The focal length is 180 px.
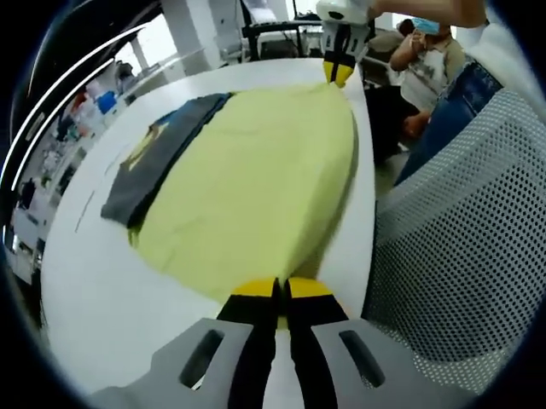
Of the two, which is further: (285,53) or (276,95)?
(285,53)

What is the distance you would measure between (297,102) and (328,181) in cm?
18.5

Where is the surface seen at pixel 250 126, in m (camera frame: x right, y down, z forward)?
(-0.045, -0.113, 0.257)

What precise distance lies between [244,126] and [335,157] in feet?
0.499

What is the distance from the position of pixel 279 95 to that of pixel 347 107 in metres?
0.137

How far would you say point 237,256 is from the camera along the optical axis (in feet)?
0.499

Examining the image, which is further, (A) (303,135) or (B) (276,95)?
(B) (276,95)

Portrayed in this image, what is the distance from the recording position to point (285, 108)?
27.2 centimetres

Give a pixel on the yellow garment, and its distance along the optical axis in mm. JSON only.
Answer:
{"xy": [256, 179], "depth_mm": 196}

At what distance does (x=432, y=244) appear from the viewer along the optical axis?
0.095m

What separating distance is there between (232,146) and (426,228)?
0.241m

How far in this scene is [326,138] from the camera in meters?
0.205

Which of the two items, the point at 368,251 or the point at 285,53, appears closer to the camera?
the point at 368,251

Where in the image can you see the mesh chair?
(461,247)

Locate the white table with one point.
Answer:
(94,281)

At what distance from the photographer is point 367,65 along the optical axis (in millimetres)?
1037

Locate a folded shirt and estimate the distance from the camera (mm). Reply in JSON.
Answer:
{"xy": [158, 157], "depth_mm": 259}

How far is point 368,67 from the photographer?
1048 mm

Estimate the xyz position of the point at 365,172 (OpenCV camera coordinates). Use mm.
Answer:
(94, -31, 183)

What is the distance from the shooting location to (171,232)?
0.575 ft

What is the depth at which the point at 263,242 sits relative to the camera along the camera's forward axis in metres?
0.153
